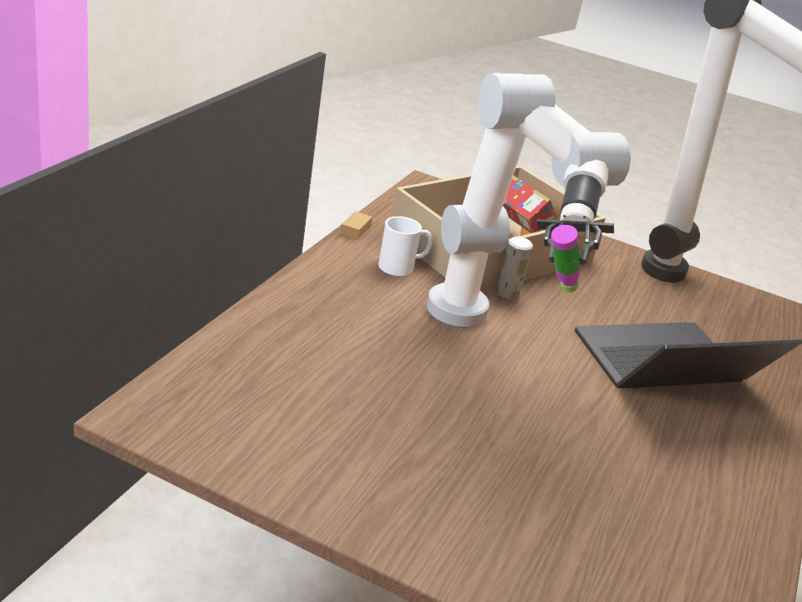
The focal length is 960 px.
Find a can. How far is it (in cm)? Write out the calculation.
Pixel: (514, 268)
Endpoints: (507, 298), (522, 237)
Span in pixels = sqrt((522 - 507)^2 + (298 - 237)^2) = 63 px
Real span ≈ 13.9 cm
Depth = focal length * real span / span in pixels = 960 * 13.9 / 63 = 211.8 cm
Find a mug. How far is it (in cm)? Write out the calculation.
Pixel: (402, 246)
Endpoints: (401, 275), (411, 219)
Span in pixels = sqrt((411 - 401)^2 + (275 - 219)^2) = 57 px
Real span ≈ 12.8 cm
Depth = focal length * real span / span in pixels = 960 * 12.8 / 57 = 215.6 cm
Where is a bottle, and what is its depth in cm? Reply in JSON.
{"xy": [566, 257], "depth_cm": 158.1}
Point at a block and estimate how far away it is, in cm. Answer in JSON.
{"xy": [356, 225], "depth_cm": 223.7}
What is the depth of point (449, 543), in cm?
147.1
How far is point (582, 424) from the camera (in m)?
1.778
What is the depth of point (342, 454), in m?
1.602
